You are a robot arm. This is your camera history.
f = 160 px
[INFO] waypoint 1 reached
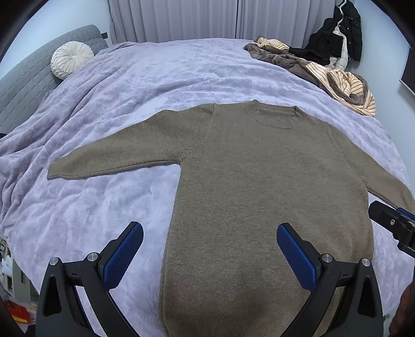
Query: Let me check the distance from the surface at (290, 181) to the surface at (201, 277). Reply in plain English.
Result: About 8.7 in.
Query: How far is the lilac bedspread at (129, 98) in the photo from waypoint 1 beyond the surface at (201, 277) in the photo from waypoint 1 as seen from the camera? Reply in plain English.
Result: That's about 10.4 in.
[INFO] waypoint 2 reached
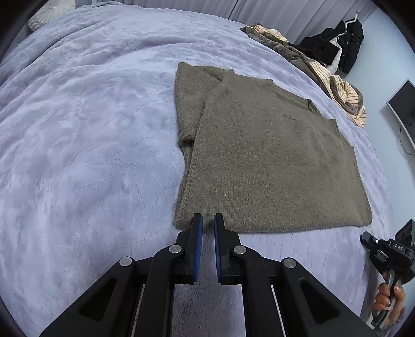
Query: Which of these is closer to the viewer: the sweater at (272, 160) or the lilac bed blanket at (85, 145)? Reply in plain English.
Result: The closer one is the lilac bed blanket.
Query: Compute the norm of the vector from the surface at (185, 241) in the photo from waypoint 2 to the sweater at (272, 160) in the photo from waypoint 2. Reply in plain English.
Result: Roughly 6.1 in in a straight line.
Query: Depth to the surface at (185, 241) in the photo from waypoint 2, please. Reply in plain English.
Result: Estimated at 3.4 in.
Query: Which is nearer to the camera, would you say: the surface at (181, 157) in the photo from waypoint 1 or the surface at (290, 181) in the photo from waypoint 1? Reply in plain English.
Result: Looks like the surface at (290, 181) in the photo from waypoint 1.
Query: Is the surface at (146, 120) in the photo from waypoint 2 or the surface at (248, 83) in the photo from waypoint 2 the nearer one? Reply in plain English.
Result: Looks like the surface at (146, 120) in the photo from waypoint 2.
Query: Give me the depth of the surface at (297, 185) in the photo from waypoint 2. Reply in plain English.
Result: 7.2 in from the camera.
